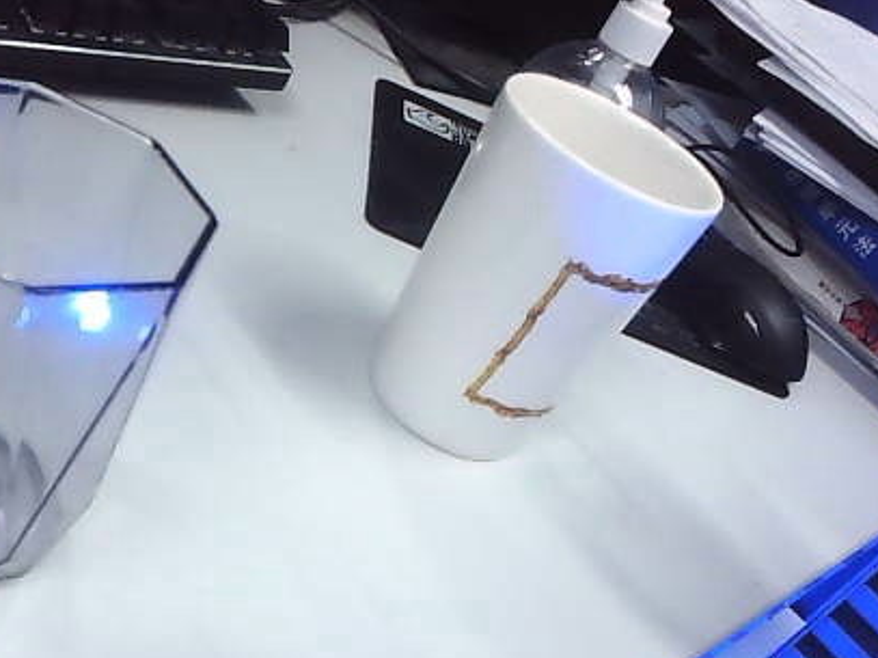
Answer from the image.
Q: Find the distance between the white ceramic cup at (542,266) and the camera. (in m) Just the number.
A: 0.312
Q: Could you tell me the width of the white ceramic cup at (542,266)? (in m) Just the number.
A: 0.072
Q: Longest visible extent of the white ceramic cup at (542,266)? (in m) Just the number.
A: 0.141
